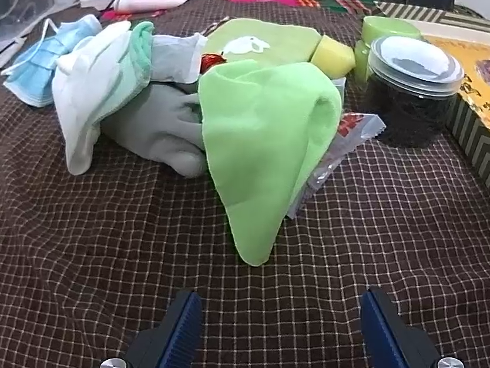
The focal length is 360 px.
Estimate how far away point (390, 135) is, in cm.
24.7
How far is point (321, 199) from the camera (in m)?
0.213
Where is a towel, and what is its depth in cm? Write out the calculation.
Location: (268, 122)
Edge pixels: (208, 167), (322, 156)
Size in the image = √((322 - 208)² + (167 - 156)²) = 115 px
True size ≈ 5.8 cm
Depth = focal length · true size / size in the image = 360 · 5.8 / 115 = 18.2 cm
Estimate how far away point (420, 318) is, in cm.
16.3
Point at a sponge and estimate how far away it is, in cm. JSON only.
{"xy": [333, 58], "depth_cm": 28.4}
